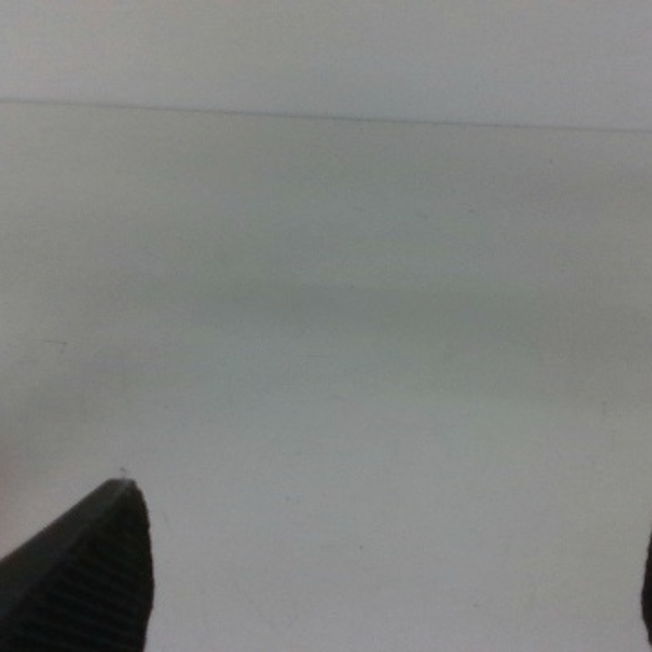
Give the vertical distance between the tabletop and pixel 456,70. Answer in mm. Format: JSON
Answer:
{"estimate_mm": 46}
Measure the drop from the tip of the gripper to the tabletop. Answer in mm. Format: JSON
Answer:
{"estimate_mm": 261}
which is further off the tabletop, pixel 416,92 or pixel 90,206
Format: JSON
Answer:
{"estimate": "pixel 416,92"}
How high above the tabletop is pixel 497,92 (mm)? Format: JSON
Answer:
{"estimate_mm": 29}
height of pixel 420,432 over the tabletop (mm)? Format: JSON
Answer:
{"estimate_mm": 0}
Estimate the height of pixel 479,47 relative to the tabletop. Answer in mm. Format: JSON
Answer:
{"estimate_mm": 63}
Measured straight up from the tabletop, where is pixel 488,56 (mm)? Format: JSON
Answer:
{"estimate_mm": 57}
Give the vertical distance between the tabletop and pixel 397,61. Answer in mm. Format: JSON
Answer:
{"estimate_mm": 51}
